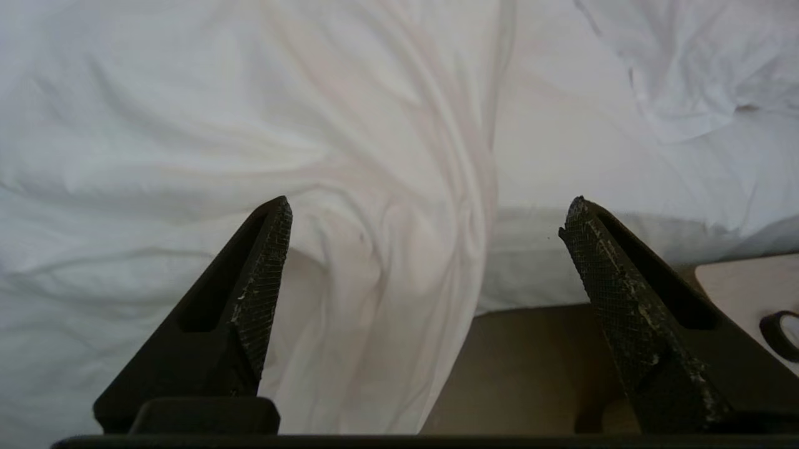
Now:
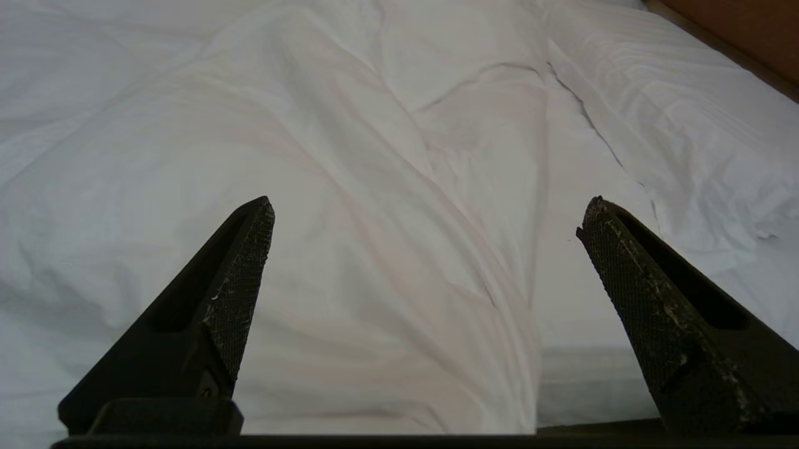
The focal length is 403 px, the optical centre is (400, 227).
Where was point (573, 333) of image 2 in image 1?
[536, 195]
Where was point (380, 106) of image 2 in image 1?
out of view
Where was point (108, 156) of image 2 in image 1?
out of view
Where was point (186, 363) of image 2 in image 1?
on the gripper
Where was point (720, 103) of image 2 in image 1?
out of view
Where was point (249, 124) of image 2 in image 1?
out of view
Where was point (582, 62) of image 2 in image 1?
out of view
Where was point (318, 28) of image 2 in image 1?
out of view
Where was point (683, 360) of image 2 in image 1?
on the gripper
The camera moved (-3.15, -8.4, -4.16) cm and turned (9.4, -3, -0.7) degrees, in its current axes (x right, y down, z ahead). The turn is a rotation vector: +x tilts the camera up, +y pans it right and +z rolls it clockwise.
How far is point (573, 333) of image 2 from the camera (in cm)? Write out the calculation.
Same point in image 1: (536, 195)
Lens distortion: small
With the camera's turn undone = (536, 195) rotated by (-9.4, 3, 0.7) degrees = (560, 263)
Parallax in y = 263 − 333 = -70 px
Pixels from centre = 263 − 227 = 36 px
Depth = (focal length × move down − pixels from centre × move ahead) / parallax = (403 × (-8.4) − 36 × (-4.16)) / (-70) = (-3385.2 − (-149.76)) / (-70) = -3235.44 / (-70) = 46.2 cm
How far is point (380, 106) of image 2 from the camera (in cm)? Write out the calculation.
Same point in image 1: out of view, so can't triangulate
Depth ≈ 43.0 cm
